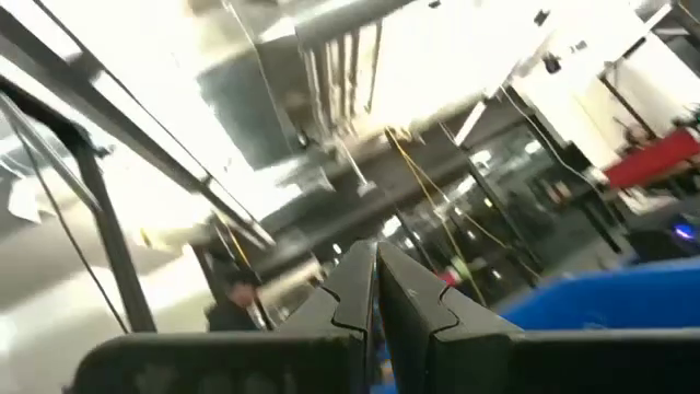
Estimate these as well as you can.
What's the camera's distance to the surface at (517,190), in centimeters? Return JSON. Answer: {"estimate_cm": 469}
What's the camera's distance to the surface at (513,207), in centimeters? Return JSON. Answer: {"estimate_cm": 466}
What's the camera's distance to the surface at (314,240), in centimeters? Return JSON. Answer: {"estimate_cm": 489}
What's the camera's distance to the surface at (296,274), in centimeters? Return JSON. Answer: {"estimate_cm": 480}
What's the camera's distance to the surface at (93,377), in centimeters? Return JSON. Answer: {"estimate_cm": 4}
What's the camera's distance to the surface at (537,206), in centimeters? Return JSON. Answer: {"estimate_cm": 462}
